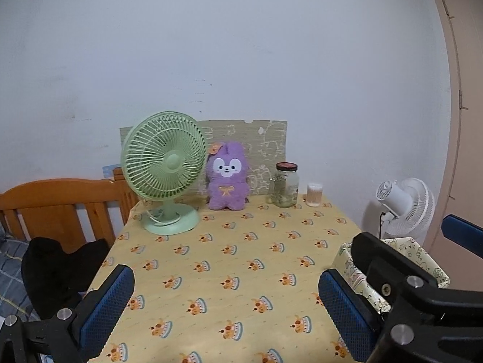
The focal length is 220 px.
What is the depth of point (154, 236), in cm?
58.7
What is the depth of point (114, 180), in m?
0.747
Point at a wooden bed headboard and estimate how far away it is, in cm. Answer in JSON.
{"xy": [46, 204], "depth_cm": 75.1}
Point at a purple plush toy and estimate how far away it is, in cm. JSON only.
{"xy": [227, 166], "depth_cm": 70.3}
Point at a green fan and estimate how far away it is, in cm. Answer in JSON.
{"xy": [163, 158], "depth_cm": 47.2}
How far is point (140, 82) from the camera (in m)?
0.638
